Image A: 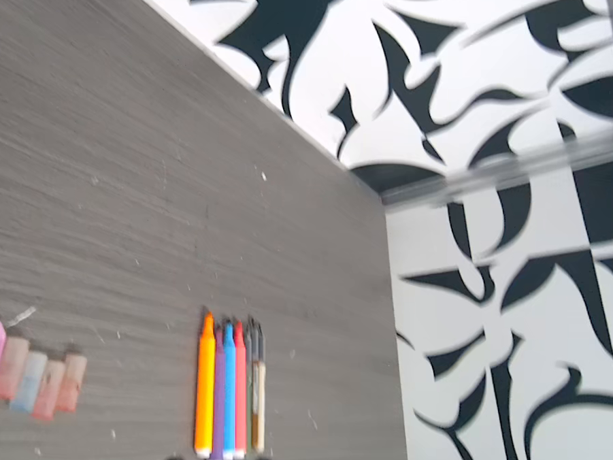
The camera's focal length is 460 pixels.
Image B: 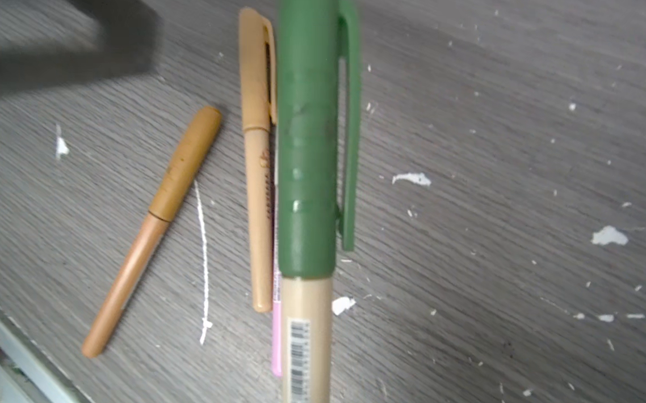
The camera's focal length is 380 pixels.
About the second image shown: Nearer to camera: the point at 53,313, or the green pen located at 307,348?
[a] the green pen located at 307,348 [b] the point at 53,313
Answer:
a
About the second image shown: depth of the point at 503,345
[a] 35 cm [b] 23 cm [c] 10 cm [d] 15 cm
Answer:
d
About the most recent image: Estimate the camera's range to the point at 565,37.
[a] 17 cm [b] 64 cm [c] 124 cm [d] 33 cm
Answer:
a
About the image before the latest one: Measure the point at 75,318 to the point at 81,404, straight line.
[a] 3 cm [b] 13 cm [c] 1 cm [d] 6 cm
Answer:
d
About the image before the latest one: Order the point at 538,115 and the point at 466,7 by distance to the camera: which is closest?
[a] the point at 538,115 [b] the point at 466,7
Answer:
b
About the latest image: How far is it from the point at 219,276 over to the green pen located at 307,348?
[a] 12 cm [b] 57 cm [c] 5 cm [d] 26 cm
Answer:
a
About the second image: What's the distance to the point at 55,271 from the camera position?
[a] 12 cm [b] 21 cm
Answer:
b
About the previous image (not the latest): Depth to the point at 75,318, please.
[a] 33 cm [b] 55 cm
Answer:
a
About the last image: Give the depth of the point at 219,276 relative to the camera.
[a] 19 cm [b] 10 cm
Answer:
a
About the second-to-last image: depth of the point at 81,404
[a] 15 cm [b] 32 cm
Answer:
b
